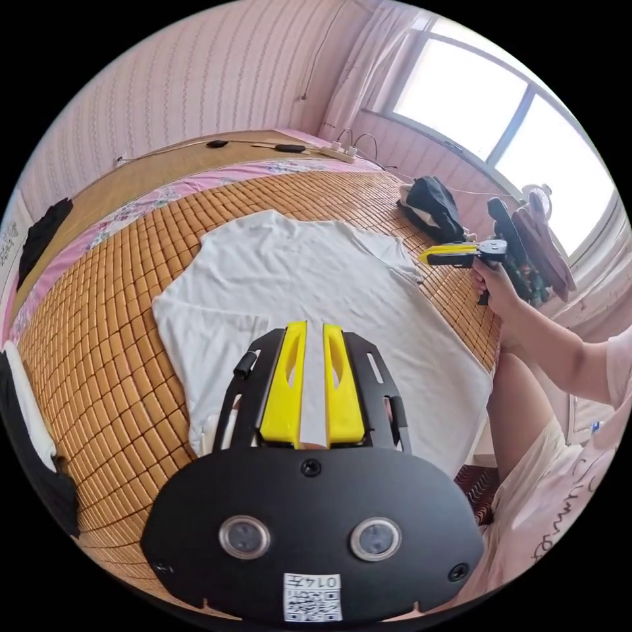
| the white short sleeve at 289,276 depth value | 320 mm |
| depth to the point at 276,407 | 68 mm |
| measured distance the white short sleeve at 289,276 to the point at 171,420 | 291 mm |
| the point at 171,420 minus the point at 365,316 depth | -142 mm |
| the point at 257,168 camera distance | 533 mm |
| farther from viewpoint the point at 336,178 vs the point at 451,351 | the point at 336,178 |
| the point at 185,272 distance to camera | 271 mm |
